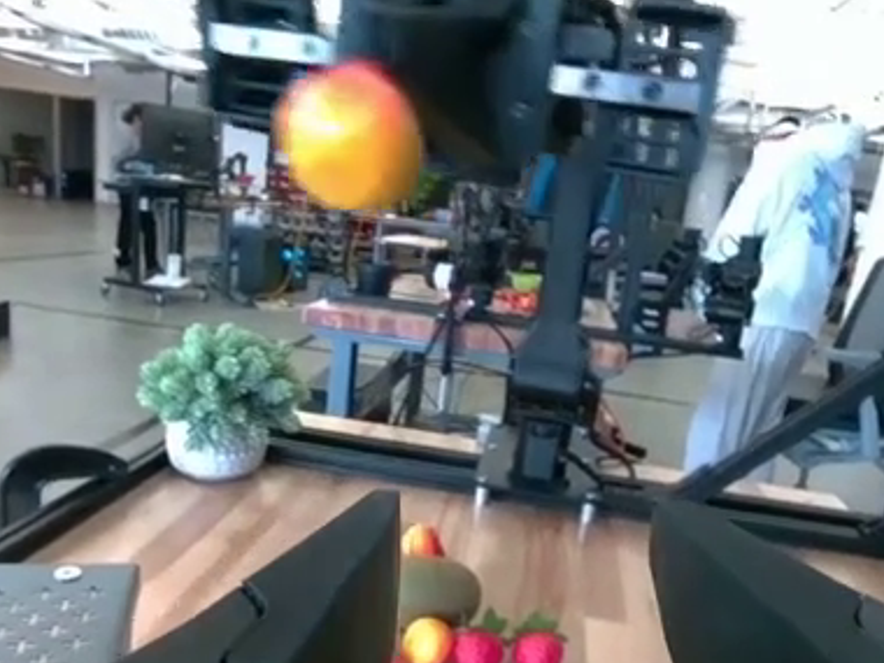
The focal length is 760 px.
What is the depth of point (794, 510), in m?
0.796
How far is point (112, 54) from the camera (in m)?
5.009
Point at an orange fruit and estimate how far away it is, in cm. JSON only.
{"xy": [350, 133], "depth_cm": 17.4}
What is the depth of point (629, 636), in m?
0.559
